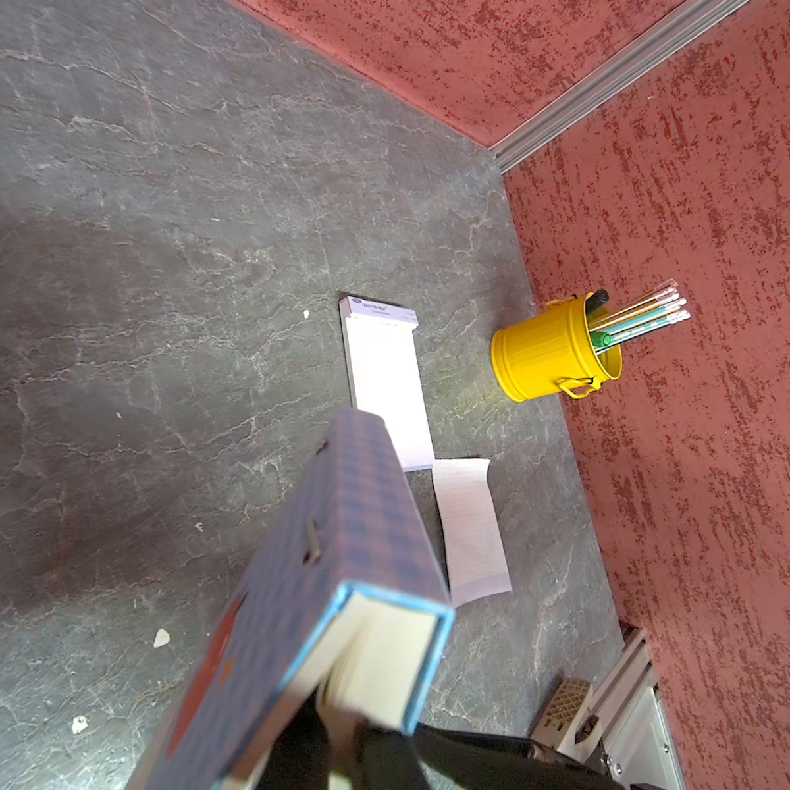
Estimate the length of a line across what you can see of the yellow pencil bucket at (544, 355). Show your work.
Physical size ≈ 11.2 cm
Edge pixels: (500, 384), (590, 337)
Apparent size = √((590 - 500)² + (384 - 337)²) = 102 px
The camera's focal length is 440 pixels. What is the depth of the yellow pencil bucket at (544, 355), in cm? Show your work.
Distance = focal length × physical size / apparent size = 440 × 11.2 / 102 = 48.3 cm
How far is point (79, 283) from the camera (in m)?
0.266
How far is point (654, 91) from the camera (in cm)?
61.3
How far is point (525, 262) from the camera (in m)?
0.761
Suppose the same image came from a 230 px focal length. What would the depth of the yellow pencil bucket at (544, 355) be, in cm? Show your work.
Distance = focal length × physical size / apparent size = 230 × 11.2 / 102 = 25.3 cm
